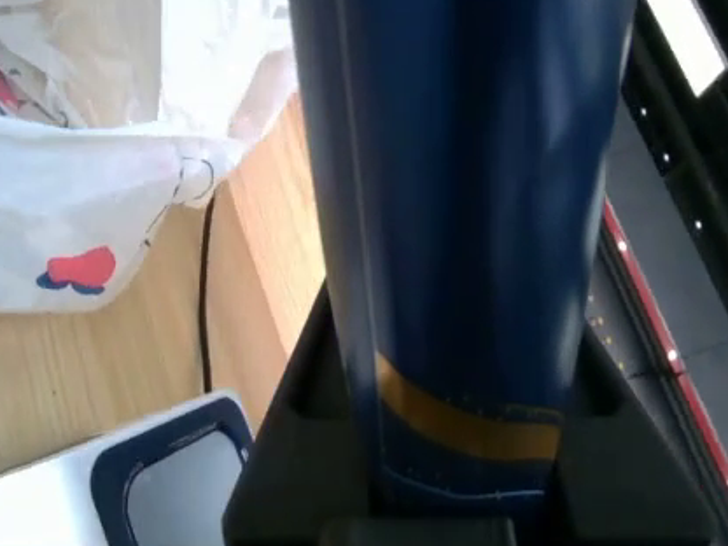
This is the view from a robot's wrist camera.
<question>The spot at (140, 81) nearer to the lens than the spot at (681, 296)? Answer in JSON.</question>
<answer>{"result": true}</answer>
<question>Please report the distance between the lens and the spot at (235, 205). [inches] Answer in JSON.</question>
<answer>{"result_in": 22.7}</answer>
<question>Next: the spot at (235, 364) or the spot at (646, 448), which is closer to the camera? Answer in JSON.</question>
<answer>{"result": "spot at (646, 448)"}</answer>
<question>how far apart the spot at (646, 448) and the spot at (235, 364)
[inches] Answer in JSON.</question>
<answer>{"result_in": 15.3}</answer>
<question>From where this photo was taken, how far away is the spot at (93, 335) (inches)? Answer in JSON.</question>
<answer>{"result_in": 11.5}</answer>
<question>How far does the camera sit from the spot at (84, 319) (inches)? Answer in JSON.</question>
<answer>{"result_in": 11.5}</answer>
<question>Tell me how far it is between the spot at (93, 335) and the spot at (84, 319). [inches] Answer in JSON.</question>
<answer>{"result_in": 0.4}</answer>
